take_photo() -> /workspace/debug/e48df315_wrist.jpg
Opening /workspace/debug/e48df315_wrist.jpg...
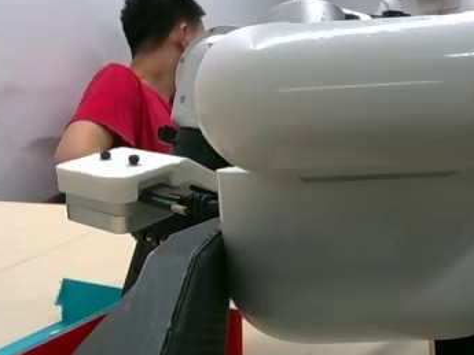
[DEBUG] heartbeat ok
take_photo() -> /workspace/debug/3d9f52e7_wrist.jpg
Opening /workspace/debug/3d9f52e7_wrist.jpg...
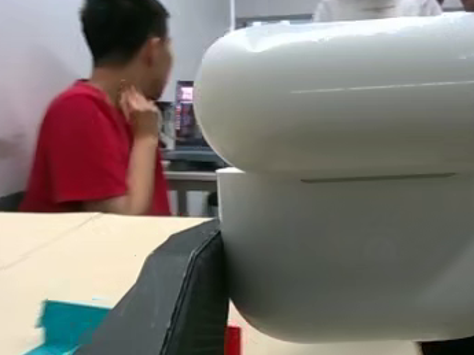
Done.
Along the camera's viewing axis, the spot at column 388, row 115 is 0.072 metres out.
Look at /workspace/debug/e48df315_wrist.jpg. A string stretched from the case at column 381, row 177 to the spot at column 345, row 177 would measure 0.005 metres.
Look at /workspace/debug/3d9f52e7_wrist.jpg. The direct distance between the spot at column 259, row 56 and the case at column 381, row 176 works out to 0.026 metres.
